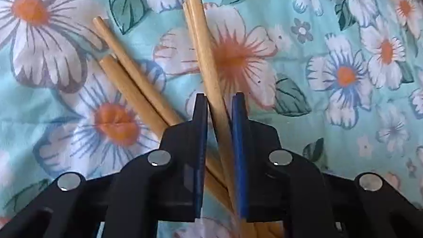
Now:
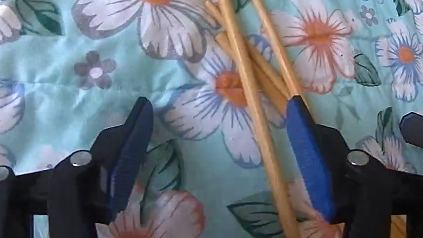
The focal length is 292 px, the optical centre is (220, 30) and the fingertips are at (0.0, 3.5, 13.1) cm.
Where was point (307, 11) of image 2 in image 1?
[219, 29]
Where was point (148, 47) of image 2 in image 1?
[20, 74]
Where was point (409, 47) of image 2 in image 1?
[351, 67]
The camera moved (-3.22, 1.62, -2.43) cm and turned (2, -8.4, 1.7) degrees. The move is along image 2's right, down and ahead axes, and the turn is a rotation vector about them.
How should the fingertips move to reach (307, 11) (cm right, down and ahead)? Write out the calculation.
Match in image 1: (219, 29)
Lens distortion: small
Corrected for the turn = (219, 29) rotated by (-2, 8.4, -1.7) degrees = (262, 39)
Shift in x = 262 − 307 = -45 px
Pixels from centre = 262 − 220 = 42 px
Depth = (focal length × move right − pixels from centre × move ahead) / shift = (292 × (-3.22) − 42 × (-2.43)) / (-45) = (-940.24 − (-102.06)) / (-45) = -838.18 / (-45) = 18.6 cm
Right of the camera ≈ 5.7 cm
Down from the camera ≈ -1.3 cm
From the fingertips = (right, down, depth) − fingertips = (5.7, -1.3, 18.6) − (0.0, 3.5, 13.1) = (5.7, -4.8, 5.5) cm
Is that point where the fingertips would close? no
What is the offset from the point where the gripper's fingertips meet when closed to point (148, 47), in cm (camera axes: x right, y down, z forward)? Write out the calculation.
Match in image 1: (20, 74)
Lens distortion: too large to triangulate
Depth by eye ≈ 13.2 cm
Right of the camera = (x − centre x) × depth / focal length = (148 − 220) × 13.2 / 292 = -3.3 cm
Down from the camera = (y − centre y) × depth / focal length = (47 − 30) × 13.2 / 292 = 0.8 cm
From the fingertips = (right, down, depth) − fingertips = (-3.3, 0.8, 13.2) − (0.0, 3.5, 13.1) = (-3.3, -2.7, 0.1) cm
Is that point where the fingertips would close? no
